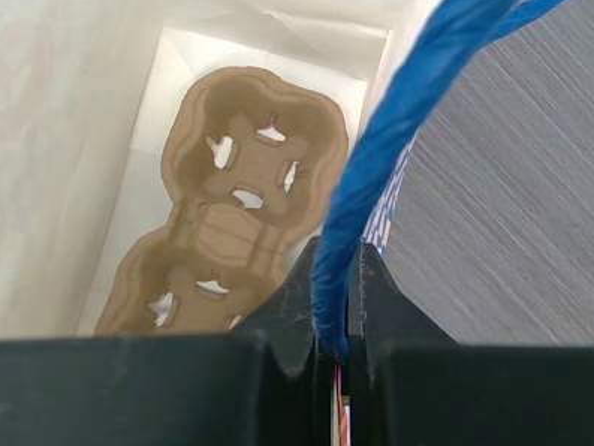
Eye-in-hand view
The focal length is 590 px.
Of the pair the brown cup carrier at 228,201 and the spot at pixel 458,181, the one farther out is the spot at pixel 458,181.
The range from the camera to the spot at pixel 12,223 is 27.9 centimeters.
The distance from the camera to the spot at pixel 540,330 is 43.9 centimeters.
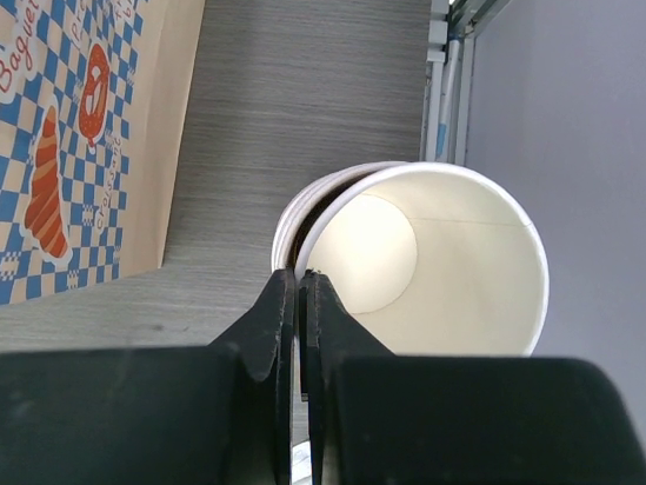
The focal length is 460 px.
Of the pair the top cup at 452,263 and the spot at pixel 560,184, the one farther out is the spot at pixel 560,184.
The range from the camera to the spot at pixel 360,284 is 20.8 centimeters.
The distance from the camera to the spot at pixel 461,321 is 18.0 centimeters.
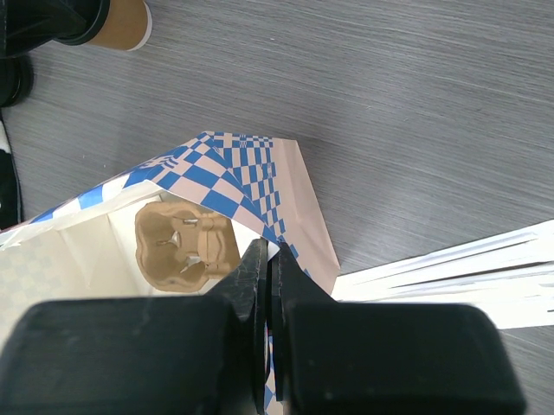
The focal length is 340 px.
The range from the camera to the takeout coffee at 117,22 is 33.3 centimeters.
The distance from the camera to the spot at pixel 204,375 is 3.3 centimeters.
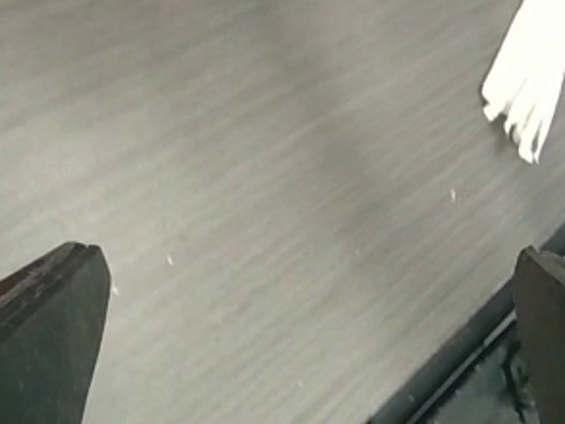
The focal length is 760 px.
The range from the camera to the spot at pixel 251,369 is 45.1 centimeters.
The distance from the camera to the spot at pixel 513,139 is 61.4 centimeters.
